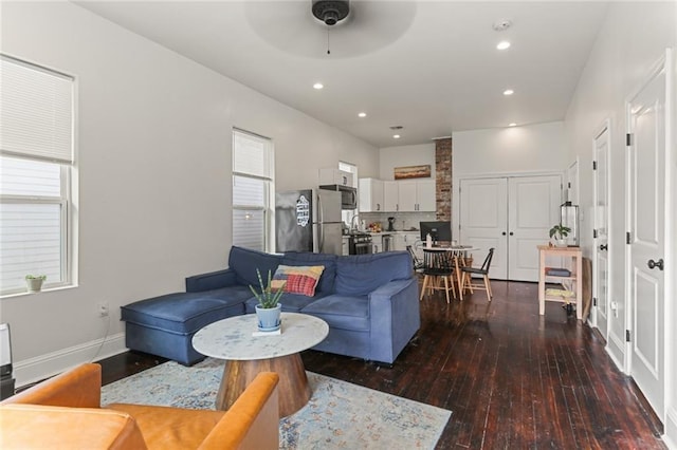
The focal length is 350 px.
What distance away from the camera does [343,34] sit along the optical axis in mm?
2949

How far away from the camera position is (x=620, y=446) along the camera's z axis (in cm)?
189

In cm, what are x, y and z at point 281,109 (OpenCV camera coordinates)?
(-89, -183, 556)

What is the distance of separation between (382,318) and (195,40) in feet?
10.9

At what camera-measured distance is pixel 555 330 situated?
3889 mm

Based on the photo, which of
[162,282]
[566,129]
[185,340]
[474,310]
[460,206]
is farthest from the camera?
[460,206]

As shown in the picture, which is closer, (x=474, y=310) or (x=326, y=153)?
(x=474, y=310)

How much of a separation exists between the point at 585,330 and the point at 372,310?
8.67ft

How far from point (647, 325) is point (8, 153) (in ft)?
15.5

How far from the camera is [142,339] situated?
3219 mm

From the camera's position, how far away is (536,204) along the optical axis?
6.79 meters

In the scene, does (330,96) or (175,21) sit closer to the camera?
(175,21)

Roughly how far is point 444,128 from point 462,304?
373 cm

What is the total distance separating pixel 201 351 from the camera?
7.02ft

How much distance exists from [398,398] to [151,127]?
3430 millimetres

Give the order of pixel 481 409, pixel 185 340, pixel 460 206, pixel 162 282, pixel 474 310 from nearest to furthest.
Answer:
1. pixel 481 409
2. pixel 185 340
3. pixel 162 282
4. pixel 474 310
5. pixel 460 206

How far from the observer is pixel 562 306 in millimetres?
4887

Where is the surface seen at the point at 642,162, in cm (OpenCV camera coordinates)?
(210, -43, 244)

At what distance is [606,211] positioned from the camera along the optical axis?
11.1 feet

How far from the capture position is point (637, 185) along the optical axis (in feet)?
8.28

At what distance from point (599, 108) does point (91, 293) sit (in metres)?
5.23

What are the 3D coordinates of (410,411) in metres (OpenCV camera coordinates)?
(0.46, 1.19, 2.25)

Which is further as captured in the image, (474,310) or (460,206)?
(460,206)
